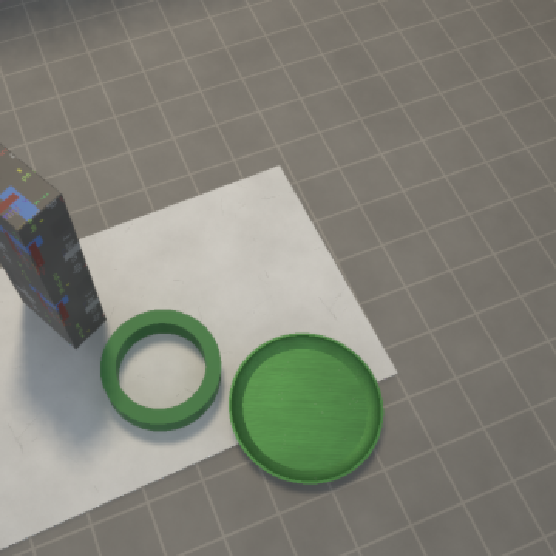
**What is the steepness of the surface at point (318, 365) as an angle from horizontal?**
0°

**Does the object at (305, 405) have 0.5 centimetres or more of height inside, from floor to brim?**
Yes

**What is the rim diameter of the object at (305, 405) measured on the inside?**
12.6 centimetres

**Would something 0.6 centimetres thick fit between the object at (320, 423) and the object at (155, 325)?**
Yes

